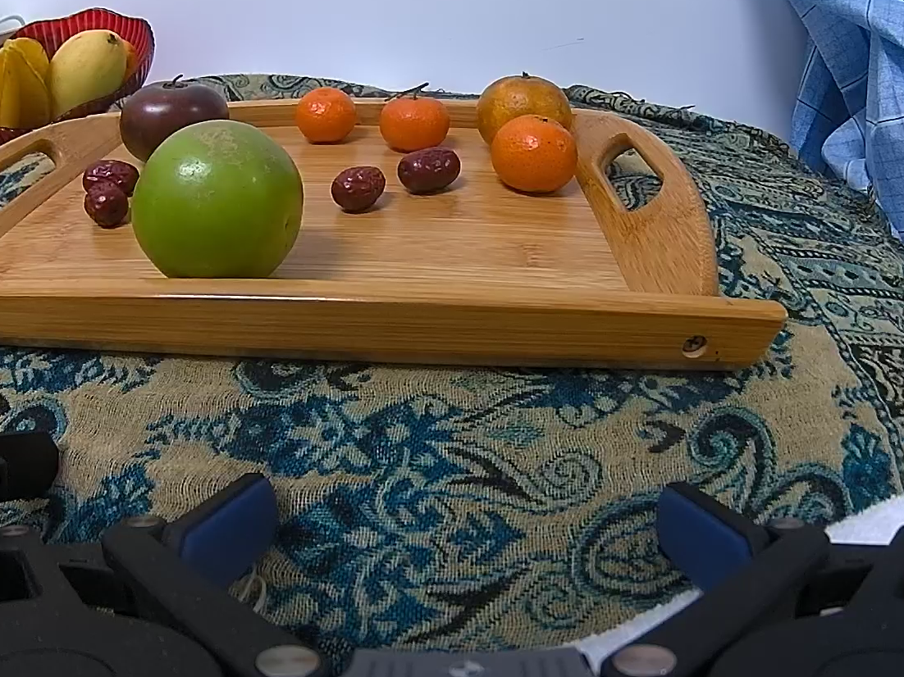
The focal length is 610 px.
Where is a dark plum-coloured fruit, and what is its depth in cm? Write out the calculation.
Location: (359, 185)
Edges: (331, 189), (383, 189)
Apparent size = 383 - 331 = 52 px
Actual size ~ 2.3 cm
Depth = focal length * actual size / apparent size = 610 * 2.3 / 52 = 27.0 cm
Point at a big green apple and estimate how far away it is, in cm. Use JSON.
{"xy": [218, 196], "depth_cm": 17.2}
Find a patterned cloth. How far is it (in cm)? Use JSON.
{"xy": [455, 506], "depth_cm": 15.3}
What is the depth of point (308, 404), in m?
0.177
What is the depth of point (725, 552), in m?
0.095
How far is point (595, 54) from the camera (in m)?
0.664
